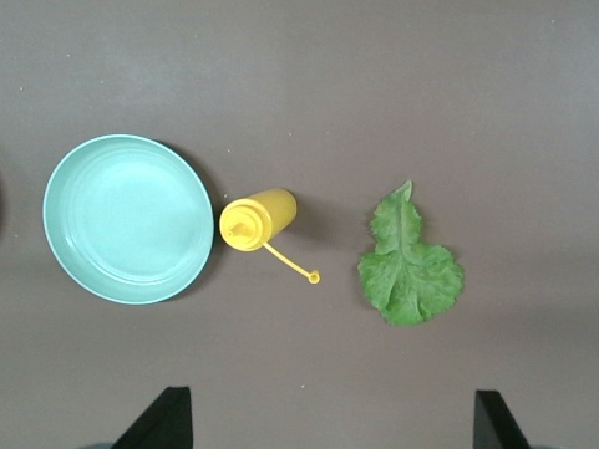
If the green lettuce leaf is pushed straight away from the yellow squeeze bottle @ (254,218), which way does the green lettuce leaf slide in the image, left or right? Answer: Right
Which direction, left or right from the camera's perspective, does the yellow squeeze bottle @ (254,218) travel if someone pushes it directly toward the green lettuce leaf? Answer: Right
